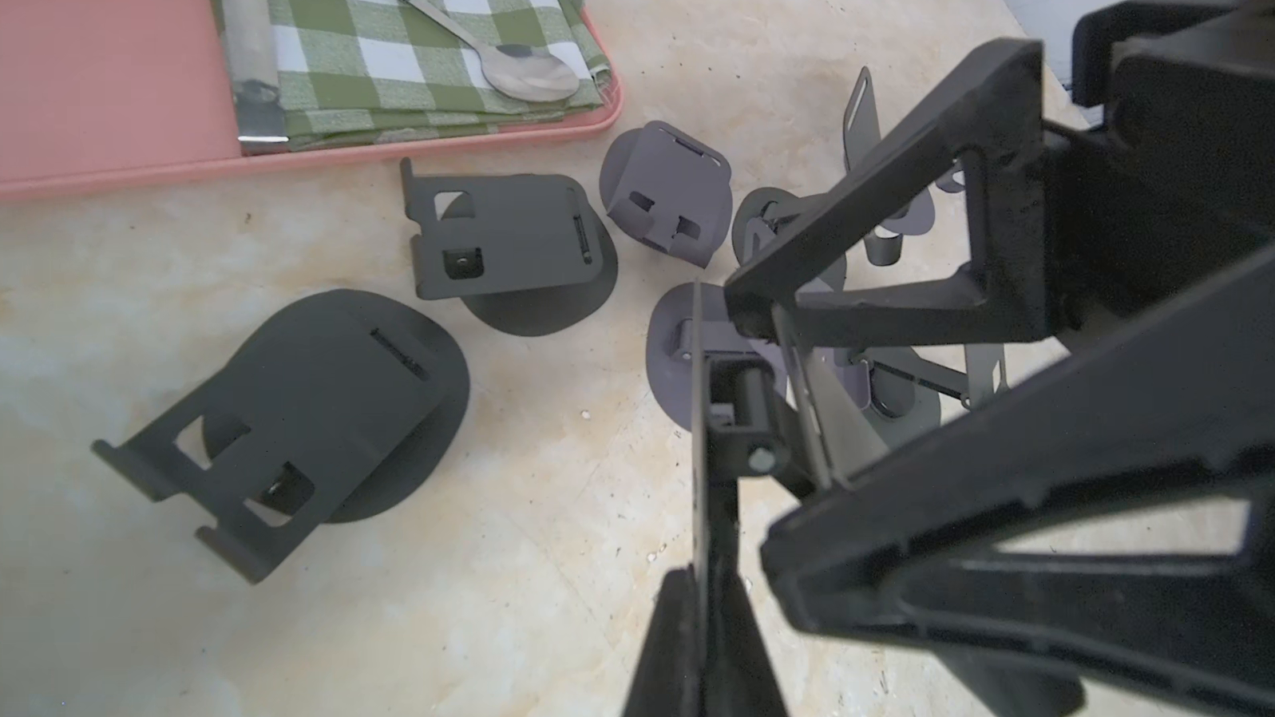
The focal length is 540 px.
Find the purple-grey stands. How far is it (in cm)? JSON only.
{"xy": [664, 189], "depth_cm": 29.6}
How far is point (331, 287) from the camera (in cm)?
22.0
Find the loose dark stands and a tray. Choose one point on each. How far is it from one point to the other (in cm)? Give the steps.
Loose dark stands: at (316, 413), depth ≈ 18.7 cm
Tray: at (66, 49), depth ≈ 21.4 cm
Gap across the image ≈ 17.5 cm
Depth gap = 21.4 - 18.7 = 2.7 cm
Distance = sqrt(gap across the image^2 + depth gap^2) = sqrt(17.5^2 + 2.7^2) = 17.7 cm
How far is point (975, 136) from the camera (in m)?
0.100
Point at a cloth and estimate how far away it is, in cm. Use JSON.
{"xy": [398, 23], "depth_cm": 26.9}
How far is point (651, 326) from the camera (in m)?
0.275
